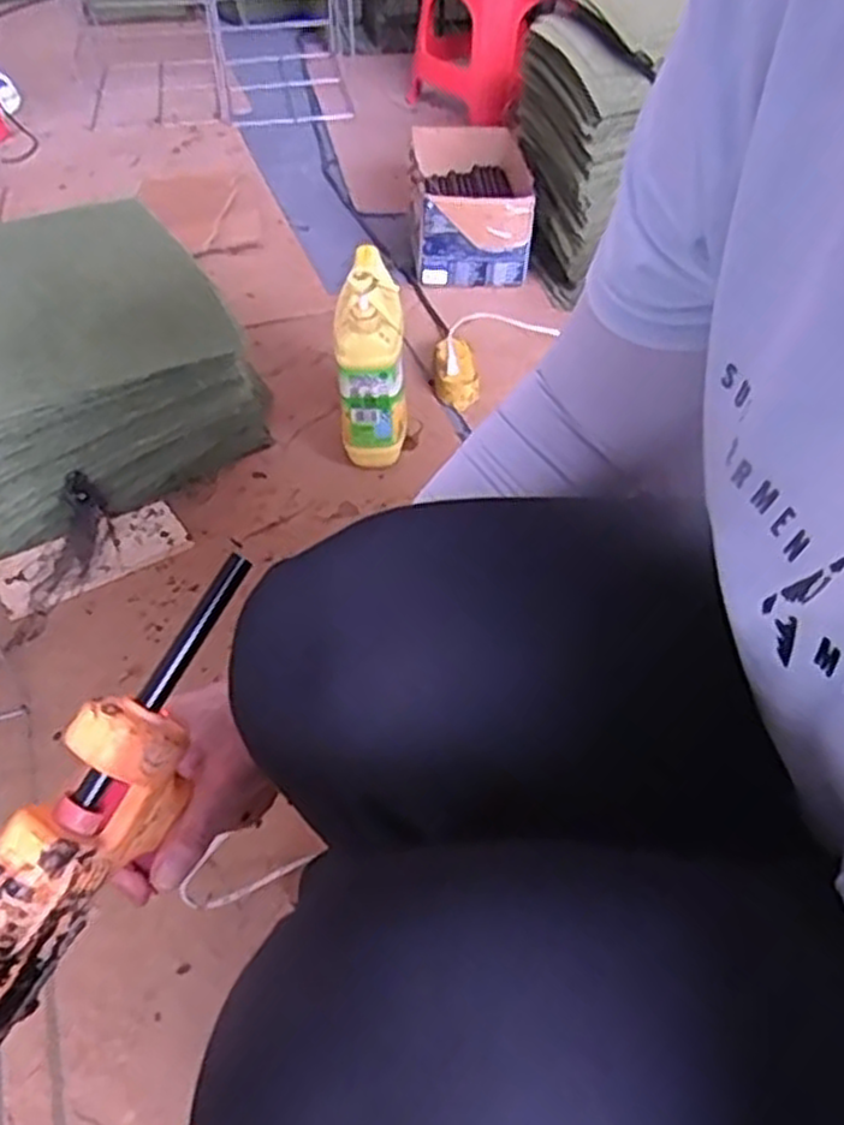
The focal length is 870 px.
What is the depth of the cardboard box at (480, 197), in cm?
142.4
